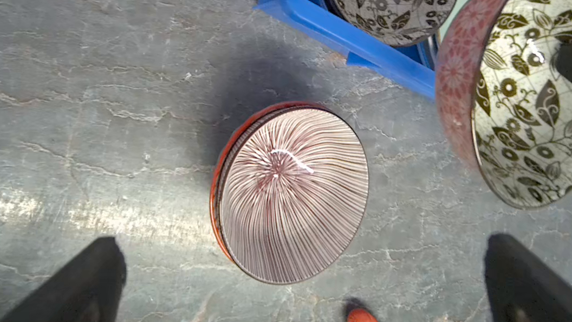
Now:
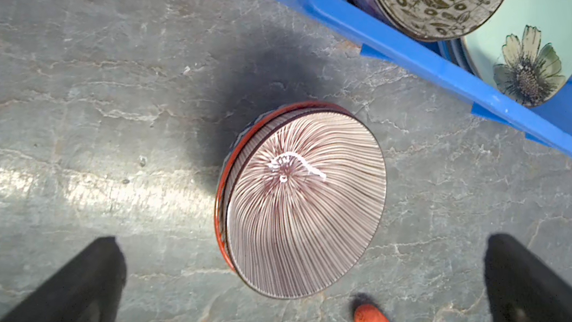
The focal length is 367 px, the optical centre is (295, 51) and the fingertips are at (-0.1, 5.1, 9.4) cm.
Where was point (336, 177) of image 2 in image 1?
[323, 176]
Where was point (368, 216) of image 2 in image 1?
[353, 210]
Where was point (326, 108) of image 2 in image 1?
[311, 106]
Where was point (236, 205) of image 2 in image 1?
[230, 196]
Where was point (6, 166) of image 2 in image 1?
[27, 158]
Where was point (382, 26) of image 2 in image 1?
[356, 31]
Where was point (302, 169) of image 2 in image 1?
[293, 168]
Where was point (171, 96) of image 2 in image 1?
[174, 99]
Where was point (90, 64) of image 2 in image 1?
[103, 68]
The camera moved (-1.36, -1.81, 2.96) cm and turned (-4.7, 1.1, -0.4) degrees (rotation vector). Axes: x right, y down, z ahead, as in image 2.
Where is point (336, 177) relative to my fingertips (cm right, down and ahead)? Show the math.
In image 1: (323, 176)
Lens distortion: small
Without the rotation = (323, 176) rotated by (4.7, -1.1, 0.4) degrees = (315, 143)
Disparity in y = 143 - 177 = -34 px
Pixels from centre = 143 - 51 = 92 px
Depth = (focal length * move down - pixels from centre * move ahead) / disparity = (367 * (-1.81) - 92 * 2.96) / (-34) = (-664.27 - 272.32) / (-34) = -936.59 / (-34) = 27.5 cm
Right of the camera: about 3.0 cm
Down from the camera: about 8.8 cm
Offset = (right, down, depth) - fingertips = (3.0, 8.8, 27.5) - (-0.1, 5.1, 9.4) = (3.1, 3.7, 18.1) cm
Between the fingers? no
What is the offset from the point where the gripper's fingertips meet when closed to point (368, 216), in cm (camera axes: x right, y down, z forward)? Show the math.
In image 1: (353, 210)
Lens distortion: small
Without the rotation = (353, 210) rotated by (4.7, -1.1, 0.4) degrees = (343, 175)
Disparity in y = 175 - 216 = -41 px
Pixels from centre = 175 - 51 = 124 px
Depth = (focal length * move down - pixels from centre * move ahead) / disparity = (367 * (-1.81) - 124 * 2.96) / (-41) = (-664.27 - 367.04) / (-41) = -1031.31 / (-41) = 25.2 cm
Right of the camera: about 5.0 cm
Down from the camera: about 10.6 cm
Offset = (right, down, depth) - fingertips = (5.0, 10.6, 25.2) - (-0.1, 5.1, 9.4) = (5.1, 5.5, 15.8) cm
Between the fingers? no
